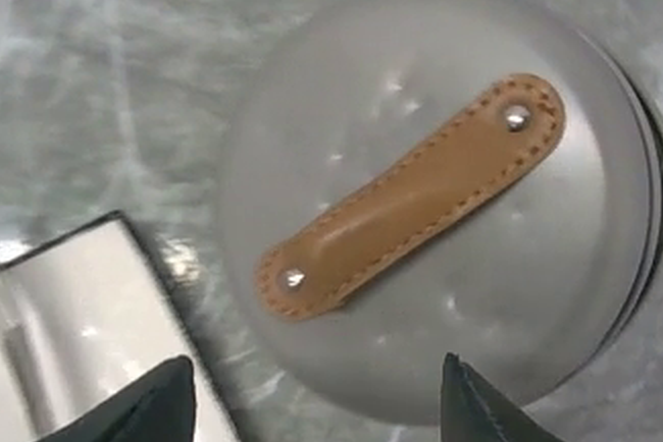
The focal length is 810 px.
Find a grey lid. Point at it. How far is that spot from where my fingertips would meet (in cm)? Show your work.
Where the fingertips would meet: at (313, 382), depth ≈ 14.9 cm
Grey lid: at (533, 282), depth ≈ 18.5 cm
Forward = object depth − fingertip depth = 18.5 − 14.9 = 3.6 cm
Right of the fingertips ≈ 4.9 cm
Down from the fingertips ≈ -1.9 cm
Total distance = √(forward² + right² + down²) = √(3.6² + 4.9² + (-1.9)²) = 6.4 cm
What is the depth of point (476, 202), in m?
0.176
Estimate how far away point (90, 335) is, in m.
0.334
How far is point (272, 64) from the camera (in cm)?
20.0
